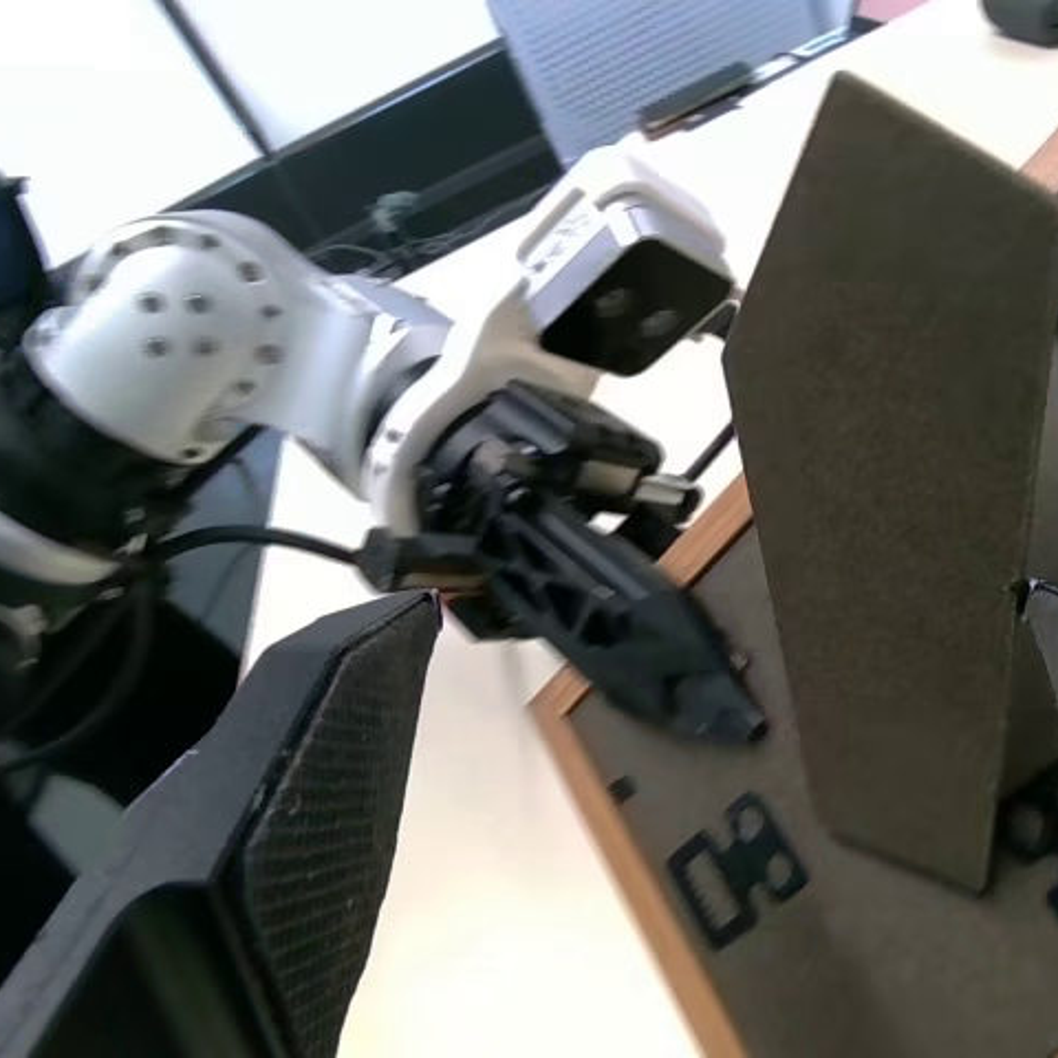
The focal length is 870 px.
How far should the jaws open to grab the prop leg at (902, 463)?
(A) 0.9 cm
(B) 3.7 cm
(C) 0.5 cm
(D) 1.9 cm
(B) 3.7 cm
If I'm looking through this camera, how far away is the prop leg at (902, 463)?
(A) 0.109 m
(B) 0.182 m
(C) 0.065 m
(A) 0.109 m
